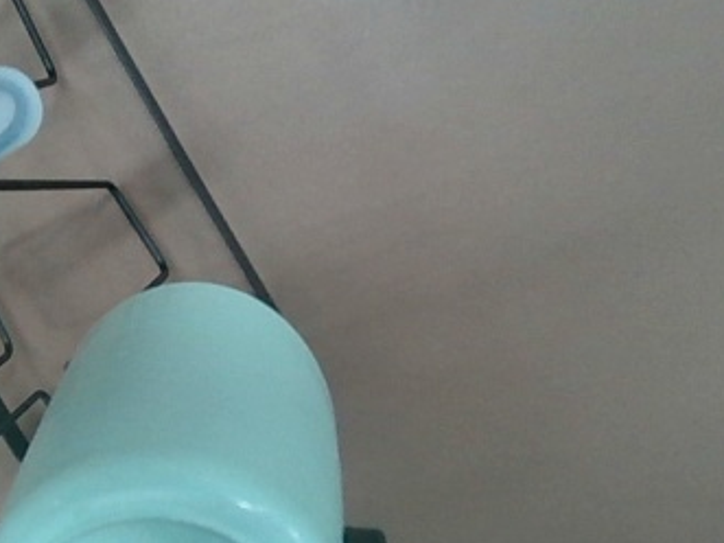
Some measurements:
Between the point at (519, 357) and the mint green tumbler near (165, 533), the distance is 25.7 centimetres.
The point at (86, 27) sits 32.0 centimetres from the camera.
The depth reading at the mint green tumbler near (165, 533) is 11.2 centimetres.
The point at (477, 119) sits 33.2 centimetres from the camera.
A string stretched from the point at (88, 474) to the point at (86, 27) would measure 25.2 centimetres.
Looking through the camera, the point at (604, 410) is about 35.9 centimetres away.
